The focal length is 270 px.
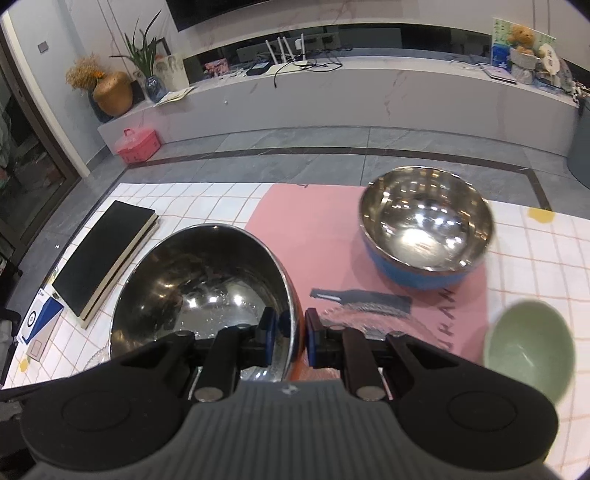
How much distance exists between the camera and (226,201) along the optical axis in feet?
1.333

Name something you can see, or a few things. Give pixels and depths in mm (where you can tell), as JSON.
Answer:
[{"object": "pink mat", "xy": [317, 229], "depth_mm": 330}, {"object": "green bowl", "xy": [531, 347]}, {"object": "blue-and-white box", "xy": [37, 325]}]

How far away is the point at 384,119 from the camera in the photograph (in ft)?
3.754

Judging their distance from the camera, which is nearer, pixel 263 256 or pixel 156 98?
pixel 263 256

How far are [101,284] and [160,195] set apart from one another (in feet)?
0.688

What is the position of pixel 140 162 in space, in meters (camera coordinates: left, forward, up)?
(1.020, 1.615, 0.586)

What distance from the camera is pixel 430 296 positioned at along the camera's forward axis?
9.58 inches

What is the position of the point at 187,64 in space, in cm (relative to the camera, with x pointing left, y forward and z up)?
(66.8, 140.2, 118.9)

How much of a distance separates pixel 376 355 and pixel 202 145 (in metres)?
1.622

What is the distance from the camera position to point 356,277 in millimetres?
277

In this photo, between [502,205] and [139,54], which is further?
[139,54]

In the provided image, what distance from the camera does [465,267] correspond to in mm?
184

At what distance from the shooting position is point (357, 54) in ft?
3.708

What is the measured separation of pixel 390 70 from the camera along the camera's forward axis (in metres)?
0.944

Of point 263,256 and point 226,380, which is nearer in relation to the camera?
point 226,380

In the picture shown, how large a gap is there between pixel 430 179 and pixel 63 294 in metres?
0.535

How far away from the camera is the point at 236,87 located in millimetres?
1219

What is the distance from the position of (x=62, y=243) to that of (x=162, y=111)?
1048mm
